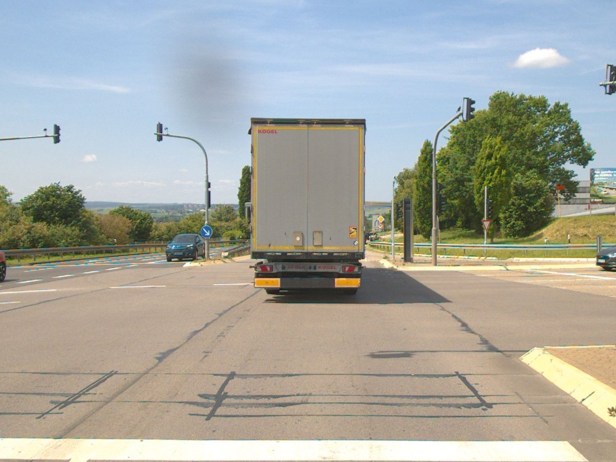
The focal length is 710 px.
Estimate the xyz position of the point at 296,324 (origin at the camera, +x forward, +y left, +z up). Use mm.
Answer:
(12306, 204, -1544)

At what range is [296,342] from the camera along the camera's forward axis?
402 inches

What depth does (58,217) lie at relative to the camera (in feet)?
188

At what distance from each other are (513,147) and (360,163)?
173ft

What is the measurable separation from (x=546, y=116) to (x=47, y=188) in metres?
46.0

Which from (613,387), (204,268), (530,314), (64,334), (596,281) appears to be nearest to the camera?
(613,387)

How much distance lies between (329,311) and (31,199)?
48.1 meters

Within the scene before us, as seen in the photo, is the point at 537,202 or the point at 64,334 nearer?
the point at 64,334

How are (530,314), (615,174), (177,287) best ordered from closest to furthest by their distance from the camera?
(530,314) → (177,287) → (615,174)

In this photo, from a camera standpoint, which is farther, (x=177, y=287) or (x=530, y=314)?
(x=177, y=287)

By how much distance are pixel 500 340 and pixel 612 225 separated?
46.2m

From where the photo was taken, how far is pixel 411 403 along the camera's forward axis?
21.5ft

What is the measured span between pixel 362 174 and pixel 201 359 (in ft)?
24.1

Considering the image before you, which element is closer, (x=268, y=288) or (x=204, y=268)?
(x=268, y=288)

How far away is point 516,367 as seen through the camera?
822cm

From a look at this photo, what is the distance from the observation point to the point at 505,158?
52.6 meters

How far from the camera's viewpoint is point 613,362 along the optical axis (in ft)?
25.0

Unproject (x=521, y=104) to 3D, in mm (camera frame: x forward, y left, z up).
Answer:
(68740, -20876, 11778)

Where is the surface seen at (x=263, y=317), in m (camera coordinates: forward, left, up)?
(13.39, 0.83, -1.54)

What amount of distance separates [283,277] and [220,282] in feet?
24.0

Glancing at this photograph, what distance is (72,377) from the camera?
25.8ft

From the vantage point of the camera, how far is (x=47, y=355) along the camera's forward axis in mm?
9243

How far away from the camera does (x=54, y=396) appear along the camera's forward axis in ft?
22.7
